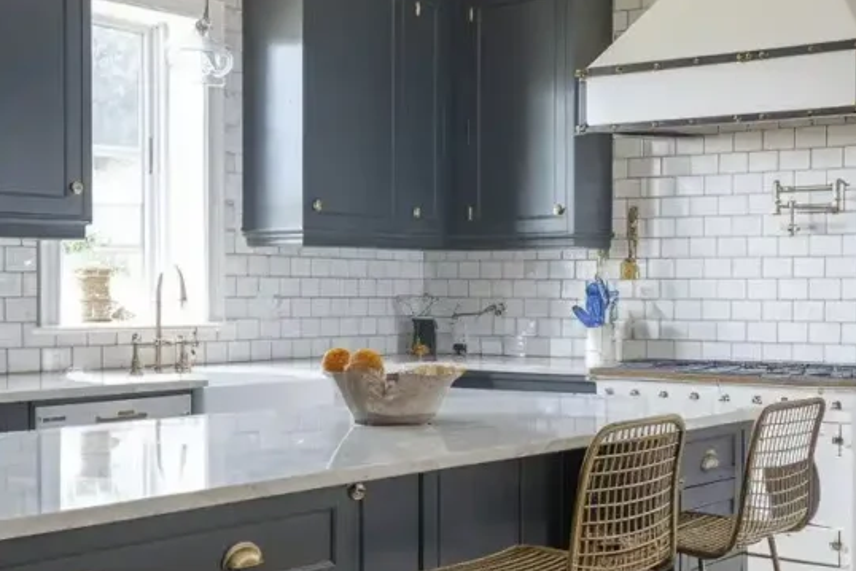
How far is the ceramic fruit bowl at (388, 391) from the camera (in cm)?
337.3
